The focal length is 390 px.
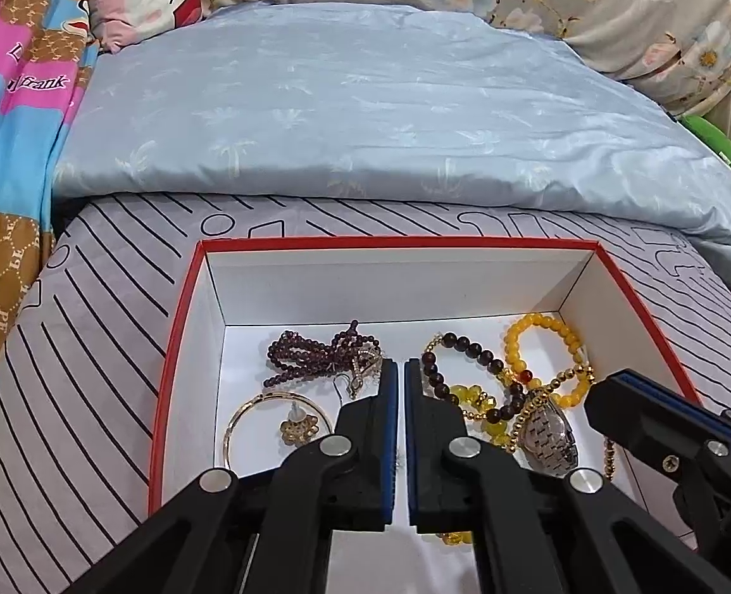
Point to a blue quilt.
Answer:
(388,109)

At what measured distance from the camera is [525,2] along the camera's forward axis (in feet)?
2.540

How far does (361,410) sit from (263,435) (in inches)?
4.07

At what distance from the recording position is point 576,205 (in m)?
0.329

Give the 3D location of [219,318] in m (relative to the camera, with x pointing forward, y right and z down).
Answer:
(0.209, -0.082, 0.013)

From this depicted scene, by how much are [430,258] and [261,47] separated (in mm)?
534

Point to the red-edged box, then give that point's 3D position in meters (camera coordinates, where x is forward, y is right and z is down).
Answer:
[182,356], at (0.146, -0.075, 0.025)

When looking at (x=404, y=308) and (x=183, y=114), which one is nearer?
(x=404, y=308)

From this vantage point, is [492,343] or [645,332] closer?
[645,332]

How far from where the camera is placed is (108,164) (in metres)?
0.267

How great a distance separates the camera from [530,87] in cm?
55.2

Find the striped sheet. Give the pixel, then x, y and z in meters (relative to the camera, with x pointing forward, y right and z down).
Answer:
(78, 396), at (0.173, -0.165, 0.059)

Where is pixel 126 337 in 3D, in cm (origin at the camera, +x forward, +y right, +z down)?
(20.5, -14.6, 2.7)

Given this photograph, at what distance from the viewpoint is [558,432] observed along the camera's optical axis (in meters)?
0.175

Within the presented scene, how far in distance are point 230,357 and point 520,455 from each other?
165 millimetres

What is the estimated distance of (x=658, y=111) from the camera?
0.742 meters

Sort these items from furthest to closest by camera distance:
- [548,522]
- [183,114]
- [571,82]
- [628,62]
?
[628,62], [571,82], [183,114], [548,522]

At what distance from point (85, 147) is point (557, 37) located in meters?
1.174

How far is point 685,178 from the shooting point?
1.380 feet

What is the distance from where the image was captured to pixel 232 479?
0.071m

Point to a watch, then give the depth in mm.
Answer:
(552, 430), 177 mm

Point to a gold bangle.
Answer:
(249, 420)
